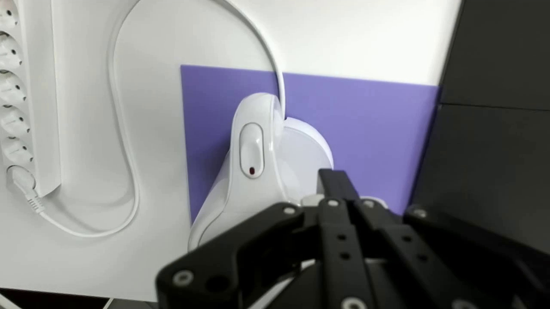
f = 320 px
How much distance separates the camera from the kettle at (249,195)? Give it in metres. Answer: 0.223
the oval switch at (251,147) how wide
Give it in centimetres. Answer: 1.7
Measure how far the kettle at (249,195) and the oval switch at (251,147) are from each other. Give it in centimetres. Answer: 3.4
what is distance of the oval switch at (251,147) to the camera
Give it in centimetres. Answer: 21.7
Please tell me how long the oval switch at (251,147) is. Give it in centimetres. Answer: 3.9
